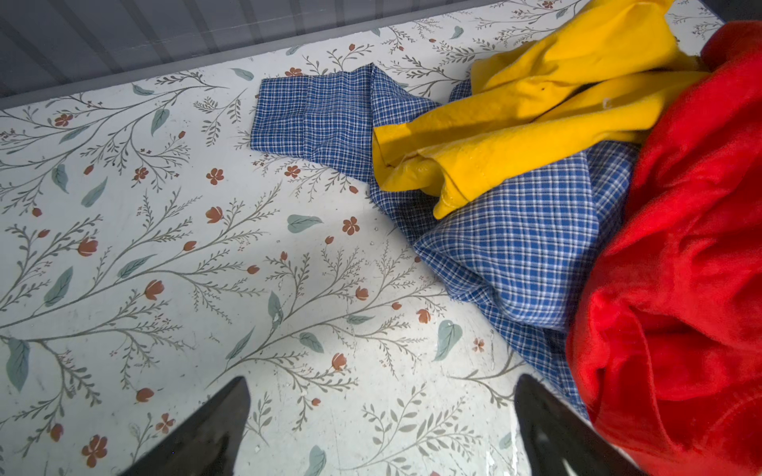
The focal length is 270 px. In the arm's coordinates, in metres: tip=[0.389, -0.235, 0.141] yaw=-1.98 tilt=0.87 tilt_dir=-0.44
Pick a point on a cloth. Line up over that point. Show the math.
Cloth: pixel (485, 154)
Spot straight below the gripper: (372, 374)
Error right in the picture ≈ 0.067 m
Error up in the picture ≈ 0.119 m
Picture right, in the arm's axes = (cos(yaw), sin(yaw)) = (cos(-1.98), sin(-1.98)) = (-0.398, -0.917)
Picture up, in the arm's axes = (-sin(yaw), cos(yaw)) = (0.917, -0.398)
Move = error right × picture right + error up × picture up = 0.067 × (-0.398, -0.917) + 0.119 × (0.917, -0.398) = (0.082, -0.109) m
Target = tip + move = (0.389, -0.235) + (0.082, -0.109) = (0.471, -0.344) m
Length of the move = √(0.082² + (-0.109)²) = 0.136 m
Already lined up (within 0.02 m)? 0.136 ≥ 0.02, so no
